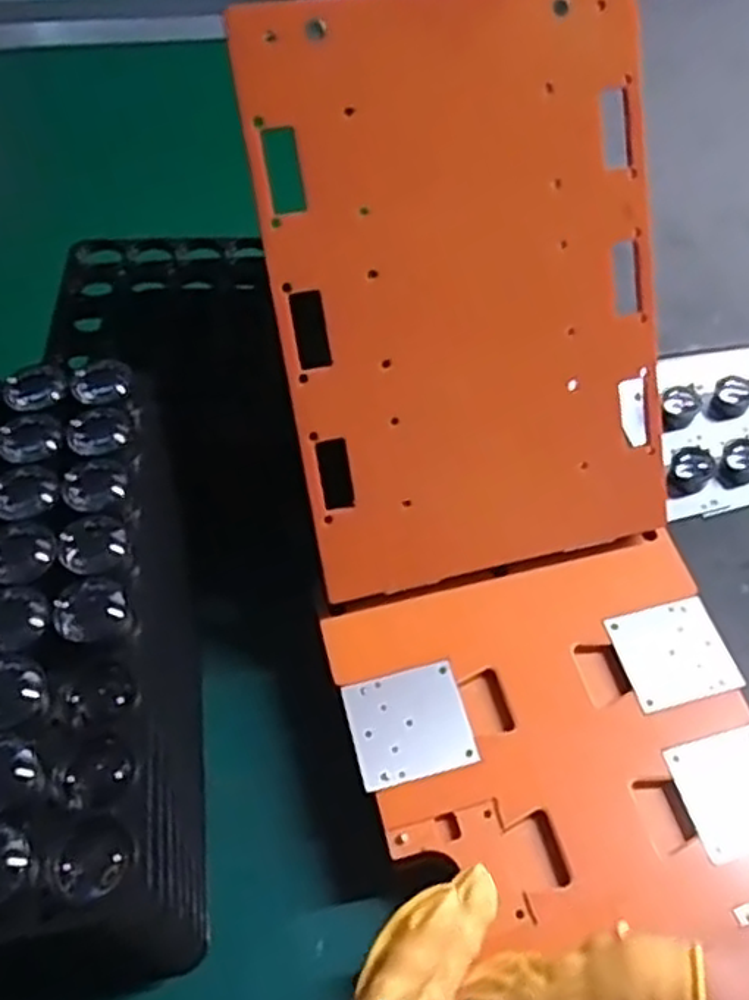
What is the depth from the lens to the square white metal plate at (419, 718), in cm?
35.6
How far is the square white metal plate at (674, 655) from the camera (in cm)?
38.3
